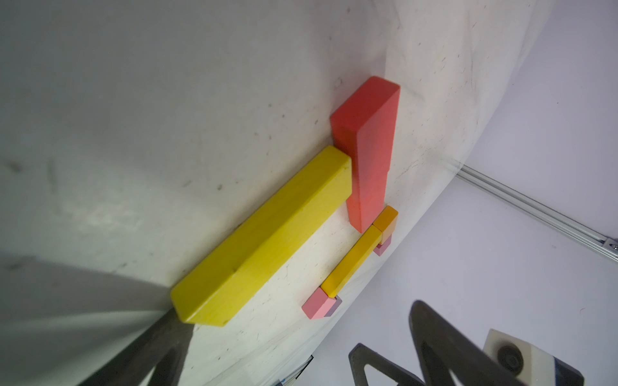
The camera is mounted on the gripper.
Q: How far sideways must you move the gripper to be aligned with the red block at (363, 121)? [mm] Digits only. Use signs: + is left.
A: -24
Q: How far sideways must you move the gripper to be aligned with the magenta block at (318, 304)? [mm] Digits only. Positive means left.
A: -16
Q: How far sideways must you move the gripper to be aligned with the long yellow block at (226, 279)? [mm] Digits only. Positive means left.
A: +29
Q: What forward advance puts the fingertips level with the magenta block at (318, 304)? [mm] Digits only.
A: 94
